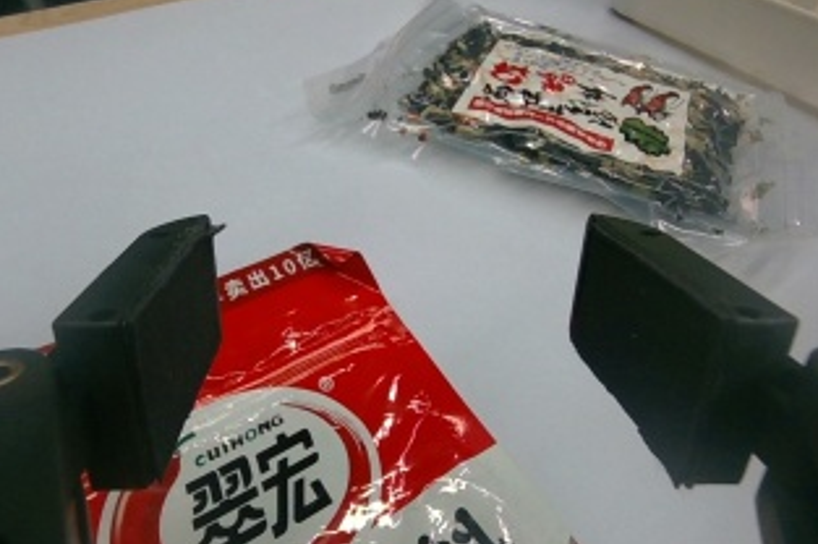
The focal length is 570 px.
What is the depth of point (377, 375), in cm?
20.1
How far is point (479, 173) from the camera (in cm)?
29.3
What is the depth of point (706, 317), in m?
0.08
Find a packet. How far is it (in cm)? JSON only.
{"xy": [597, 121], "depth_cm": 30.2}
